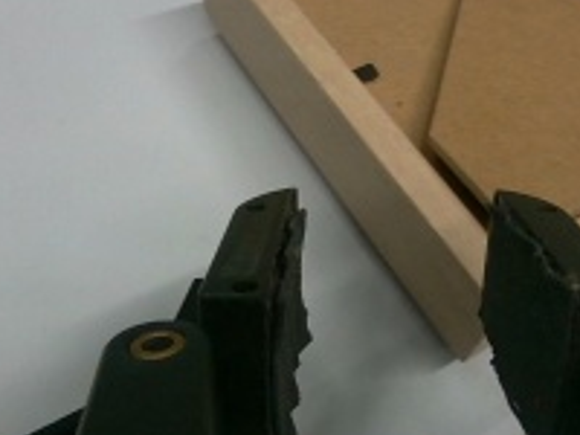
Measured from the camera, the spot at pixel 329,131 is 14.4 centimetres away.
The distance from the camera to the spot at pixel 485,305 is 9.5 centimetres.
The distance between the lens and the spot at pixel 152,175 is 15.9 centimetres.
Between the spot at pixel 381,195 and the spot at pixel 468,21, the lens is nearest to the spot at pixel 381,195.
The camera sees the spot at pixel 163,21 at a depth of 19.0 centimetres.
The spot at pixel 184,102 sits 17.3 centimetres from the camera.
